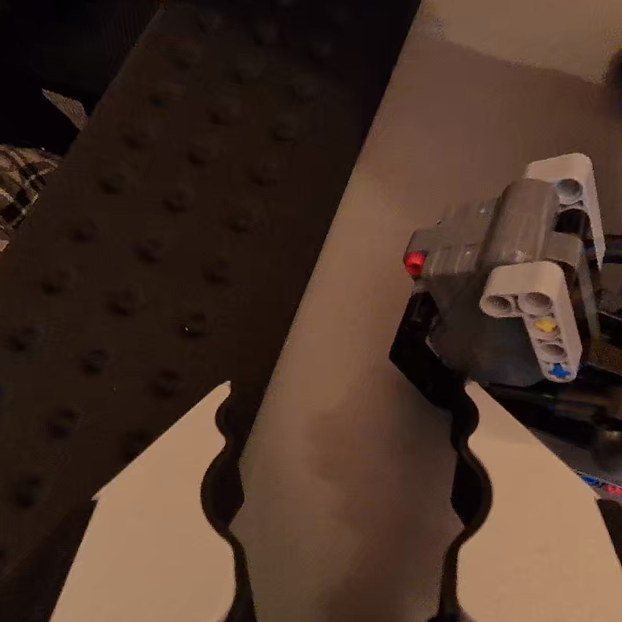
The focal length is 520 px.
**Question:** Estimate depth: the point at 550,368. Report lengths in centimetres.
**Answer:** About 11.1 centimetres from the camera.

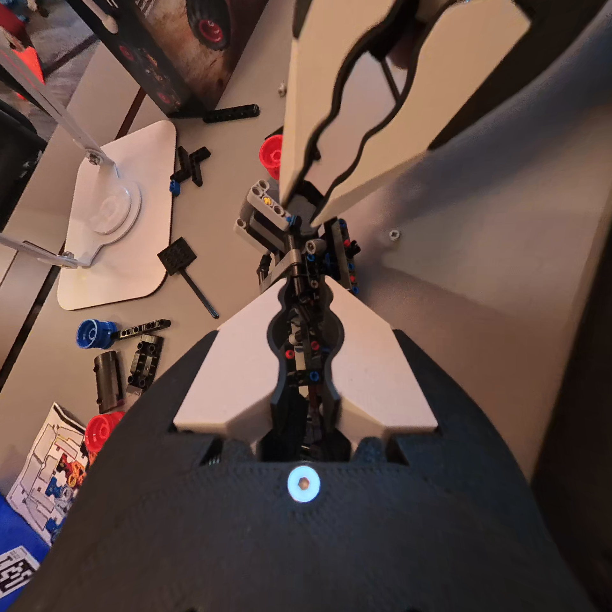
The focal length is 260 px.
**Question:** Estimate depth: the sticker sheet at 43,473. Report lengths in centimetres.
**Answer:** About 26.4 centimetres from the camera.

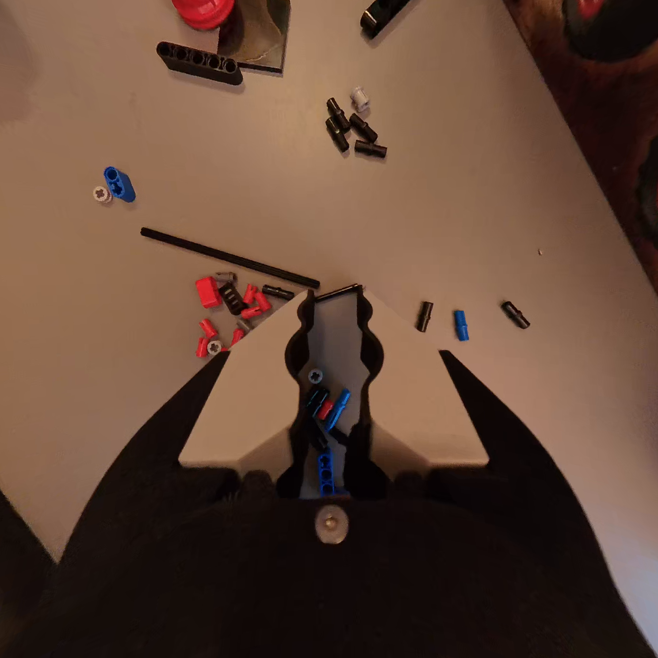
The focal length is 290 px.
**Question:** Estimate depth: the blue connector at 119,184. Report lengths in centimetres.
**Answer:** About 14.6 centimetres from the camera.

